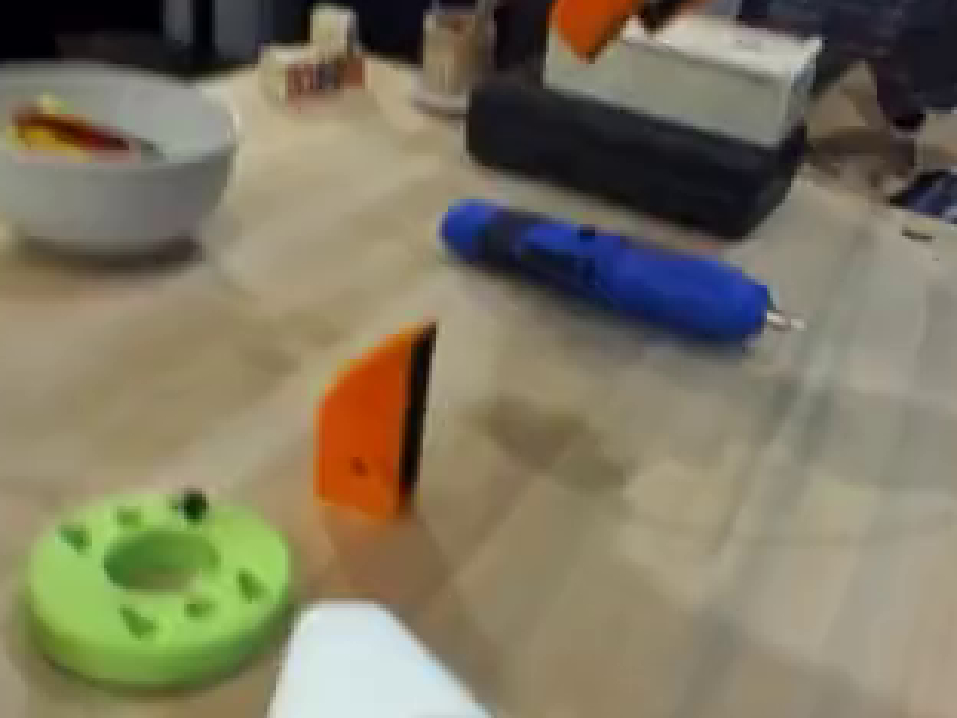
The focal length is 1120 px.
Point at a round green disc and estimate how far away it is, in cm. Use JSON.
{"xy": [154, 587], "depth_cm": 40.1}
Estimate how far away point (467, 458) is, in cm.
51.4
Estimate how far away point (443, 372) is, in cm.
57.6
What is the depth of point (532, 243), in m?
0.666
